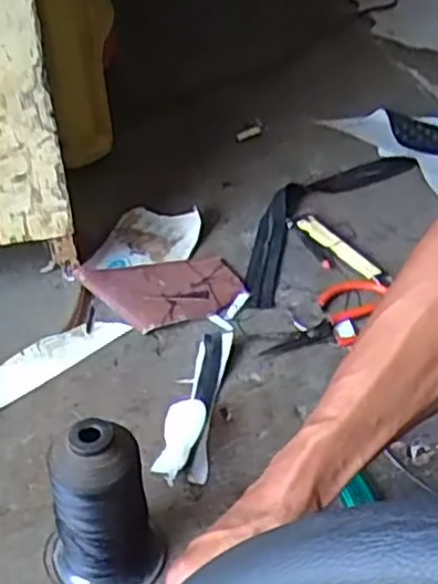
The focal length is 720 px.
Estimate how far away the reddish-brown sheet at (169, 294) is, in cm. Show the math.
Opposite edges: (92, 295), (243, 285)
Actual size ≈ 15.5 cm
Size in pixels = sqrt((243 - 92)^2 + (295 - 285)^2) = 151 px
Distance from the camera = focal length * actual size / size in pixels = 720 * 15.5 / 151 = 73.9 cm
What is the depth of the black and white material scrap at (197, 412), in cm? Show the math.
Opposite edges: (219, 318), (188, 482)
Actual size ≈ 14.7 cm
Size in pixels = sqrt((219 - 188)^2 + (482 - 318)^2) = 167 px
Distance from the camera = focal length * actual size / size in pixels = 720 * 14.7 / 167 = 63.4 cm
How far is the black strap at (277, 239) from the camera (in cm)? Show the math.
Opposite edges: (251, 307), (403, 157)
Actual size ≈ 25.2 cm
Size in pixels = sqrt((403 - 251)^2 + (307 - 157)^2) = 214 px
Distance from the camera = focal length * actual size / size in pixels = 720 * 25.2 / 214 = 84.8 cm
